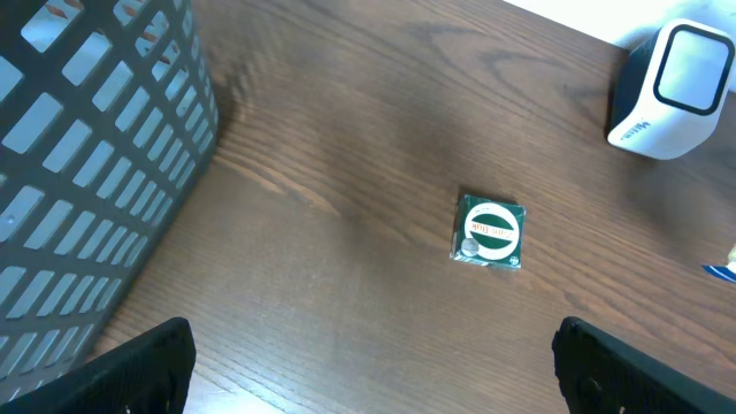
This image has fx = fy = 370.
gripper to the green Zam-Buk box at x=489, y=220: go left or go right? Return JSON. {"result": "right"}
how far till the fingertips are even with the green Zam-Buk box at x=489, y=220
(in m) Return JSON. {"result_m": 0.253}
